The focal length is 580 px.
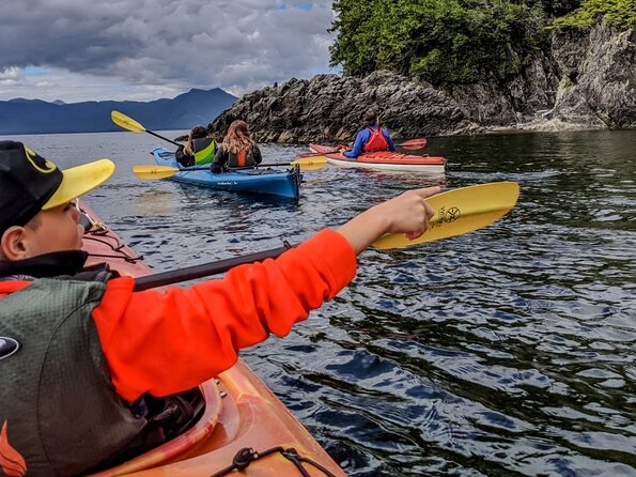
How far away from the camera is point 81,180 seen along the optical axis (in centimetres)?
198

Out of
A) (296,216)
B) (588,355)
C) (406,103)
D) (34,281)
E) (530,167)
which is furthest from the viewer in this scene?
(406,103)

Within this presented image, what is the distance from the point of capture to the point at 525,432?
133 inches

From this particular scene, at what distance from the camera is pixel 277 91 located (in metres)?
42.1

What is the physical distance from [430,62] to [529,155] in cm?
2301

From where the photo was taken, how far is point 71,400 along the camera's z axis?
166cm

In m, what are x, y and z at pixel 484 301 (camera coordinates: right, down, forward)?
(1.58, 0.59, 5.47)

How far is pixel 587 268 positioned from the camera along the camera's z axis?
617 centimetres

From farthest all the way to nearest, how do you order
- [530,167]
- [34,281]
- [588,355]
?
[530,167] > [588,355] > [34,281]

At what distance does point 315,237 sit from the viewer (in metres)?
1.85

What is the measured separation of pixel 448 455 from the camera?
3.23 meters

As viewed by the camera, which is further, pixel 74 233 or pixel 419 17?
pixel 419 17

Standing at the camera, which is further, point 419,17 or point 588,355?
point 419,17

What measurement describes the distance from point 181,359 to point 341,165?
614 inches

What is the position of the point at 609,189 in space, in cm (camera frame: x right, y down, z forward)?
(560, -93, 1106)

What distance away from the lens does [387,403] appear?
3818mm

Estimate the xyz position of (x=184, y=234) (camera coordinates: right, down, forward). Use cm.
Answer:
(-215, -6, 944)

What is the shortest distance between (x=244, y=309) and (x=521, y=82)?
145 feet

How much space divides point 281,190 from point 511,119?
1289 inches

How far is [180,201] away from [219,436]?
11.1 meters

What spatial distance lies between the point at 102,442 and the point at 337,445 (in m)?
1.82

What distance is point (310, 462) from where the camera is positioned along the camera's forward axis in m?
2.19

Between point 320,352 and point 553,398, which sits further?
point 320,352
